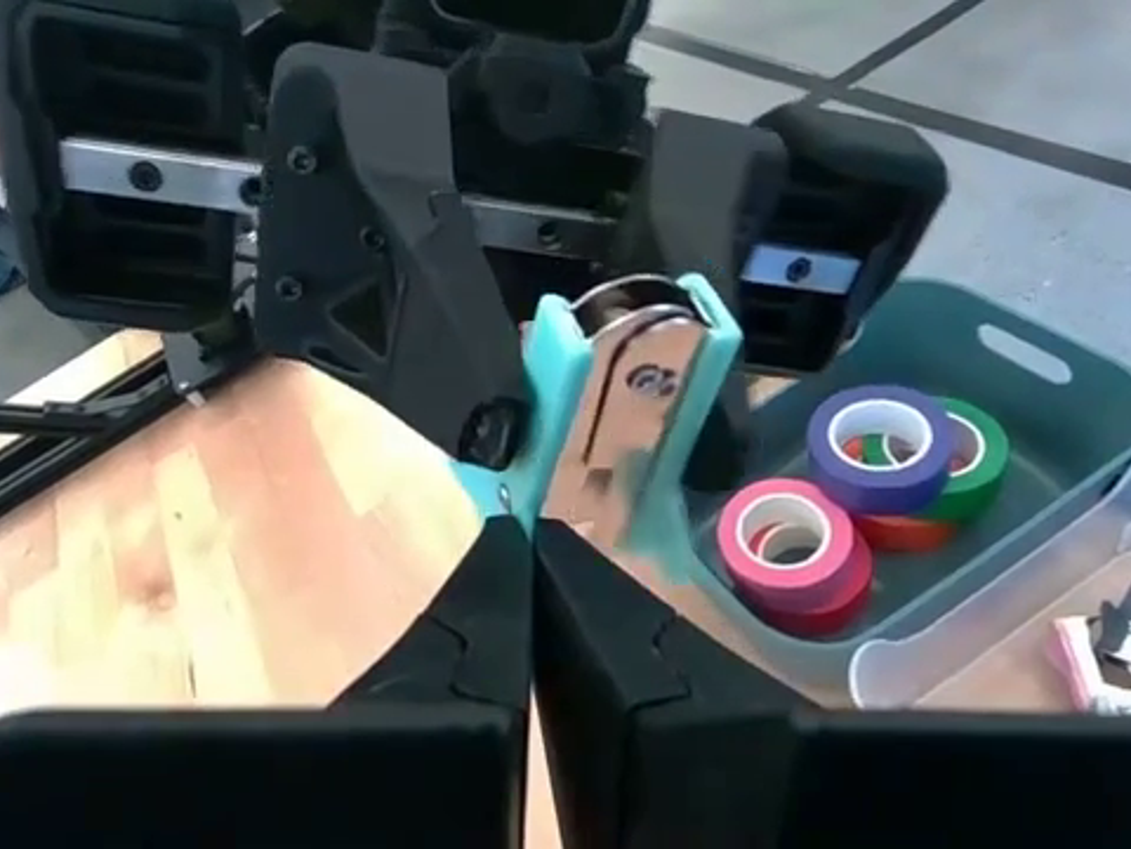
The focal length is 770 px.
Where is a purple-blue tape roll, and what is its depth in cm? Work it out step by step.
Location: (877, 491)
Edge pixels: (881, 385), (881, 515)
Size in the image = 515 - 385 = 130 px
Real size ≈ 6.4 cm
Depth = focal length × real size / size in the image = 770 × 6.4 / 130 = 37.9 cm
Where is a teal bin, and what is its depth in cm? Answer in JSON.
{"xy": [946, 343], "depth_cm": 40.9}
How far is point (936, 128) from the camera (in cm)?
183.5
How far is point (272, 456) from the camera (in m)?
0.62
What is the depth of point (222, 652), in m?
0.51
